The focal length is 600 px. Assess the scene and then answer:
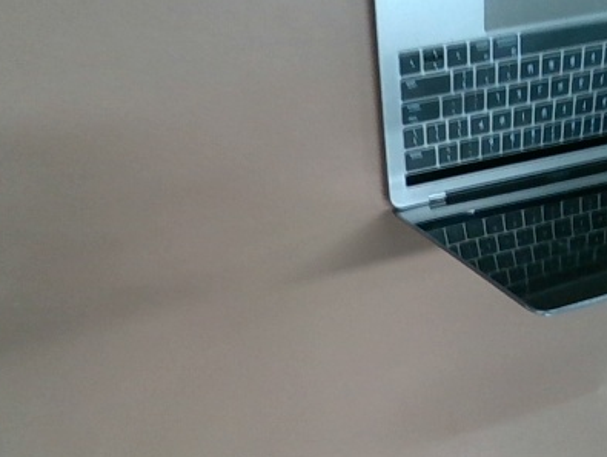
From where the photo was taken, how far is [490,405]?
0.595m

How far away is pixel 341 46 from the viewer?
17.27 inches

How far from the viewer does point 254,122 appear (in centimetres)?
44.1

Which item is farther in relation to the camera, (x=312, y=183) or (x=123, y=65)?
(x=312, y=183)

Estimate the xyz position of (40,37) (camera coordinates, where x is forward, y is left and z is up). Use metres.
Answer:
(0.389, 0.168, 0.122)

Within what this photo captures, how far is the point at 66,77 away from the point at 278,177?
0.162m

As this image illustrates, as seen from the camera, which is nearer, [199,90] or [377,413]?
[199,90]

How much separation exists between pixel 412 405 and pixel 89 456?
301 millimetres

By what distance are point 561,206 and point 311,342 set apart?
229 millimetres

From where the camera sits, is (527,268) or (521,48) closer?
(527,268)

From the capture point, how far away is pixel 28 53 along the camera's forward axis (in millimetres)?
390

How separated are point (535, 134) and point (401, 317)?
191 millimetres

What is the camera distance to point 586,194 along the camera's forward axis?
45.2 cm

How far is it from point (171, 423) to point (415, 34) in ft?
1.227

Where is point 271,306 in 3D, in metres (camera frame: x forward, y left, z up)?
(0.495, 0.027, -0.066)

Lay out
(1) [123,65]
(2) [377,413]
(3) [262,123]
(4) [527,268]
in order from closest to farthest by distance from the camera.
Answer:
1. (4) [527,268]
2. (1) [123,65]
3. (3) [262,123]
4. (2) [377,413]

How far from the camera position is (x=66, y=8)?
38.7cm

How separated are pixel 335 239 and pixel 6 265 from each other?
250mm

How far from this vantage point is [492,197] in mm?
482

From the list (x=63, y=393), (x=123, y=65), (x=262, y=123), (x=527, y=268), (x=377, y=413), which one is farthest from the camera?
(x=377, y=413)

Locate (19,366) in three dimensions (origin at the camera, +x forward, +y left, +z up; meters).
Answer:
(0.457, 0.223, -0.109)

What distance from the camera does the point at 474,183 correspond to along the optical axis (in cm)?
49.8

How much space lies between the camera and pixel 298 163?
460 millimetres
